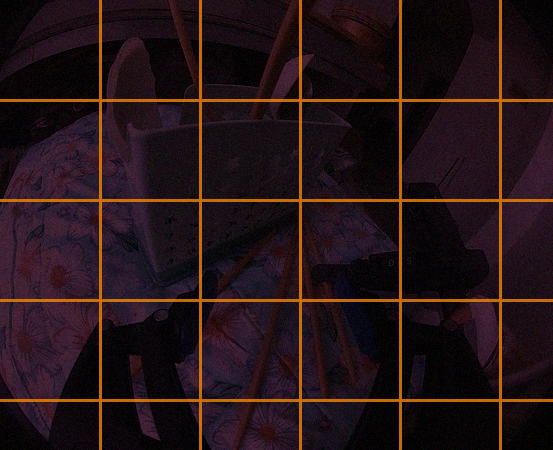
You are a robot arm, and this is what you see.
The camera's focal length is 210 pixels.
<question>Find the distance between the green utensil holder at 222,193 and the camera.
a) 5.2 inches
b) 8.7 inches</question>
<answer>a)</answer>
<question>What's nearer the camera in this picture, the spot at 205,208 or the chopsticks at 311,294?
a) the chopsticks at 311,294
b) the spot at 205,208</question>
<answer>b)</answer>
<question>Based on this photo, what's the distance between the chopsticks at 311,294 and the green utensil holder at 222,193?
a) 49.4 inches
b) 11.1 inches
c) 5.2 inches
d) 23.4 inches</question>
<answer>c)</answer>
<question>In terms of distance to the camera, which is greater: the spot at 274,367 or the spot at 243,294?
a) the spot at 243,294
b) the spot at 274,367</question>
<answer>a)</answer>
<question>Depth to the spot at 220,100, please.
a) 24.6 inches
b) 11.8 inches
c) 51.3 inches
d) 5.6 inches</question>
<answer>d)</answer>
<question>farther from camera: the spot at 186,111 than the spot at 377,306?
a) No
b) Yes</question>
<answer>b)</answer>
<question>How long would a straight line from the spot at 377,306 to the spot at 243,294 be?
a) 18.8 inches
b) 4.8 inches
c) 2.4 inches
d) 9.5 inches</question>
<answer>b)</answer>
